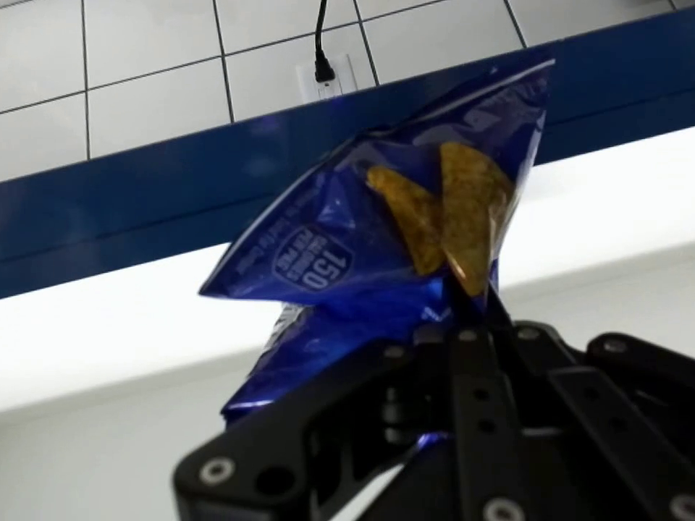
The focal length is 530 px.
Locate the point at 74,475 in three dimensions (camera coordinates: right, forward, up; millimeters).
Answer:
(-288, 576, -227)

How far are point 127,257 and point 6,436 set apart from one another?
1.473 feet

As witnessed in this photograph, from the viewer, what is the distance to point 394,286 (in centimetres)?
14.8

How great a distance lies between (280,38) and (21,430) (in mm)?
592

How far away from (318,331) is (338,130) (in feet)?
0.585

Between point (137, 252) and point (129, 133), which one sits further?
point (129, 133)

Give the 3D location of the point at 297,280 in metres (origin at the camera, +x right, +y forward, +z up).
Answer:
(-0.014, 0.144, -0.005)

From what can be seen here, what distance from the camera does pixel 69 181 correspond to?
312 mm

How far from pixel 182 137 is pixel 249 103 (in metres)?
0.443

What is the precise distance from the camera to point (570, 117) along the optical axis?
0.922 ft

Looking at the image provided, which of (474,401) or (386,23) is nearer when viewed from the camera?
(474,401)

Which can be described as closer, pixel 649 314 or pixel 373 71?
pixel 649 314

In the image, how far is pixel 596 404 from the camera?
3.60 inches

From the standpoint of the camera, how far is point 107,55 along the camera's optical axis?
79.4 cm

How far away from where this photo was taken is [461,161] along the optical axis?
15.0 cm

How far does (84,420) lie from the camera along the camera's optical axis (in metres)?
0.595

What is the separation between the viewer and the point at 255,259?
0.479 ft

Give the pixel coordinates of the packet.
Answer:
(338, 239)
